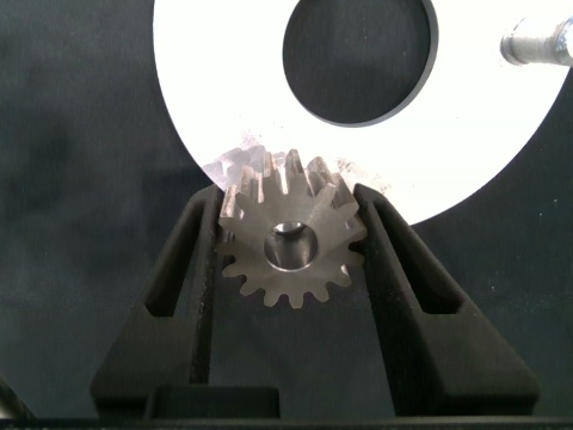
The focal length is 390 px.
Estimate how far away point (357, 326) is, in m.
0.183
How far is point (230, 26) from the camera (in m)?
0.126
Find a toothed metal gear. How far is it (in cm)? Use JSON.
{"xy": [288, 244], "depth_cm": 11.7}
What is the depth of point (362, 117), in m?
0.143
